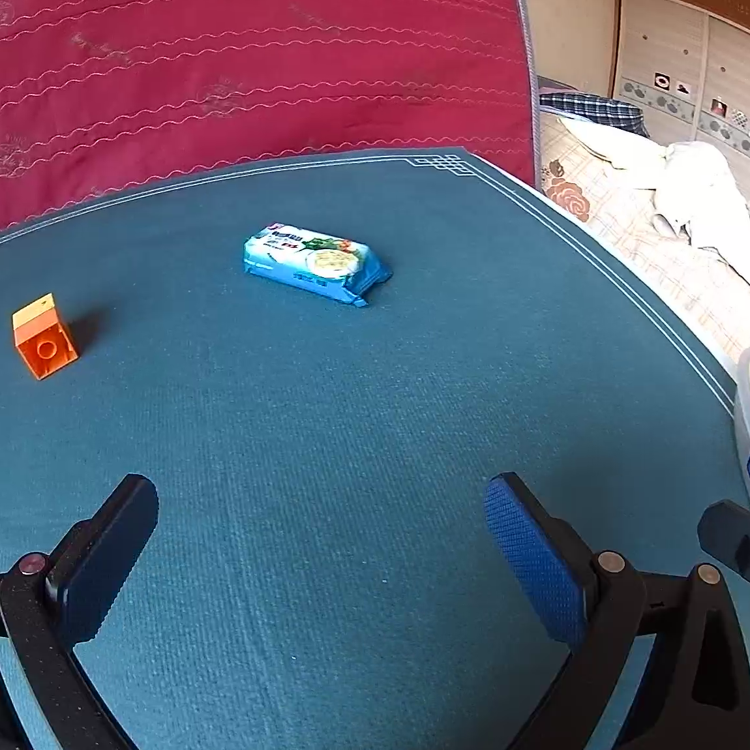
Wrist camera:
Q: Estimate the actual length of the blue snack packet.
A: 95 millimeters.
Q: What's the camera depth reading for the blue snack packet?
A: 241 millimeters.
